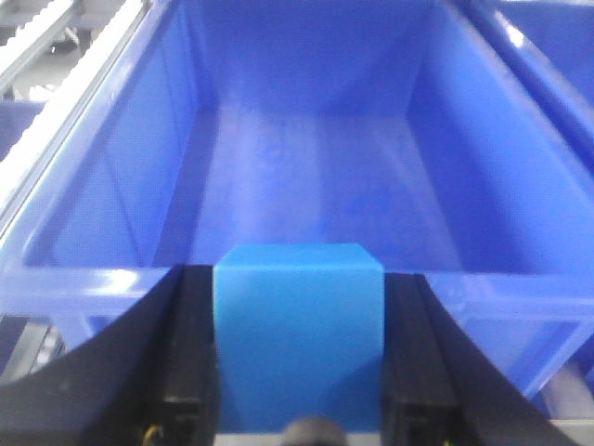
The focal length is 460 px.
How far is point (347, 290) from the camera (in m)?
0.092
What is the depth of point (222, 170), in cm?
56.7
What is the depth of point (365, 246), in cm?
48.5
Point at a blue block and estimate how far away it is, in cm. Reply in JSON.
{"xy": [300, 307], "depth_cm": 9.2}
